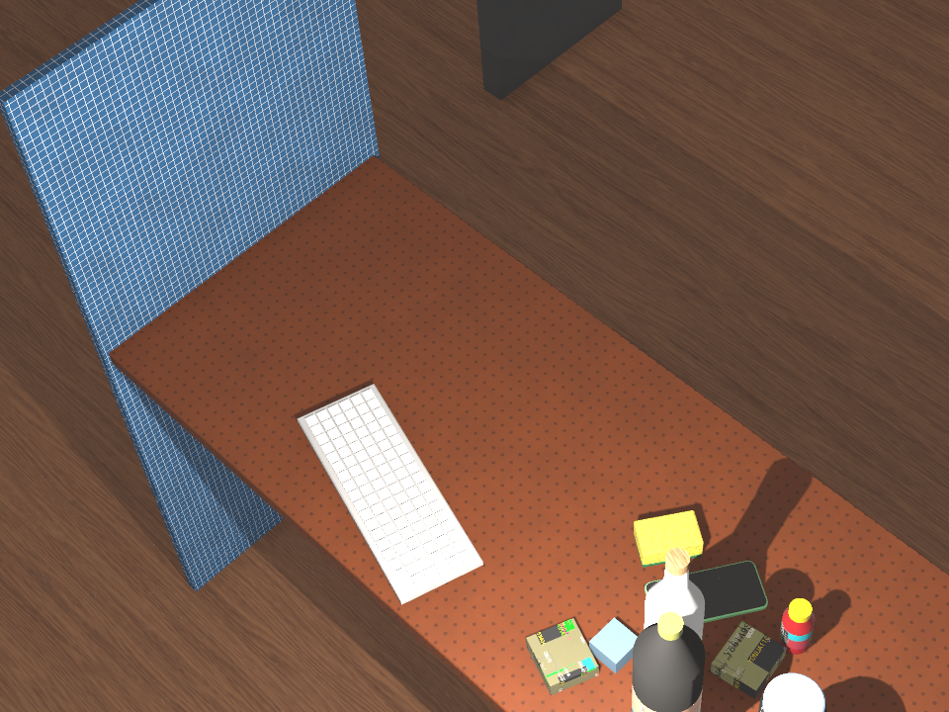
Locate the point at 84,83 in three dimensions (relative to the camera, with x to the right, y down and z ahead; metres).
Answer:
(-0.533, -0.372, 2.386)

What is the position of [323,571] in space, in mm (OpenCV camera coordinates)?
(-291, 415, 3371)

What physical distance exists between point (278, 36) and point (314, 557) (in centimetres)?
116.2

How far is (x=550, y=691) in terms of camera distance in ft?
7.710

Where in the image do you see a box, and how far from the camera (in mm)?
[561,657], 2359 mm

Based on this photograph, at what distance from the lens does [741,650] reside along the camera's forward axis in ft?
7.710

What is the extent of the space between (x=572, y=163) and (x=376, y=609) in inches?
47.05

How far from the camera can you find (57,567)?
11.203ft

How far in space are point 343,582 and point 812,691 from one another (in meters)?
1.358

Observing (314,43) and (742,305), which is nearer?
(314,43)

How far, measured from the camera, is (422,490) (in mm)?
2545

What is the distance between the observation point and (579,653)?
7.745 feet

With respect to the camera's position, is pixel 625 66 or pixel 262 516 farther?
pixel 625 66

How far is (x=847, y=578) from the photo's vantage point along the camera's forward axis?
2435 mm

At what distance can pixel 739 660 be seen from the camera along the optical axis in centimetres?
234.2

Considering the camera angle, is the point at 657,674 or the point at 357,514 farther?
the point at 357,514

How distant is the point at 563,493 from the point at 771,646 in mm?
383

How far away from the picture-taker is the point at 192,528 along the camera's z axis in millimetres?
3224
